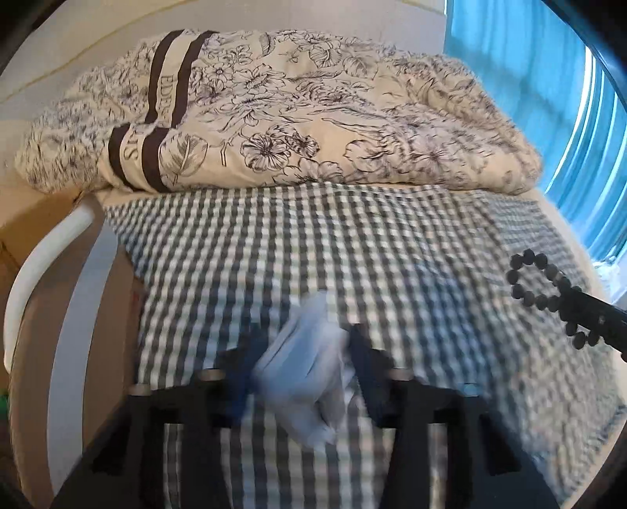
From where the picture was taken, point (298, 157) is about 12.8 inches away.
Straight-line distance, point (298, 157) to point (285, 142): 1.4 inches.
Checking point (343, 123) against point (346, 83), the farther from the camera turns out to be point (346, 83).
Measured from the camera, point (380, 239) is 11.3 inches away.
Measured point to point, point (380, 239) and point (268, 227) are 5.5 inches apart.
